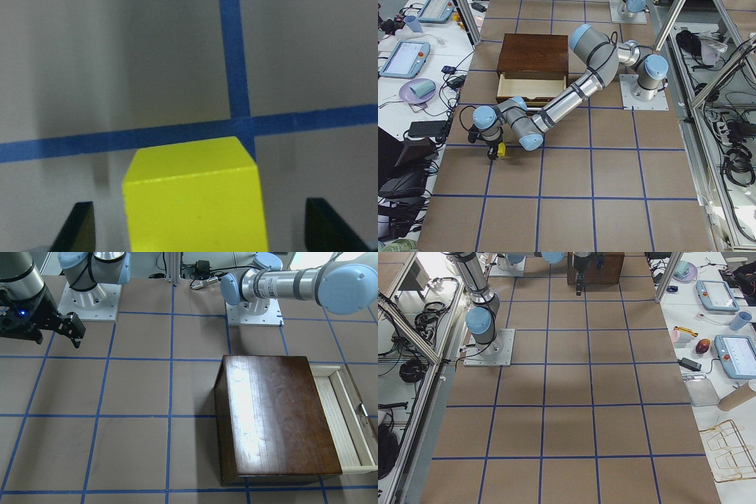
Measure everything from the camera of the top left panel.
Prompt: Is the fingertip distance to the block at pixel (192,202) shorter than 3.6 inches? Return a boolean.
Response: True

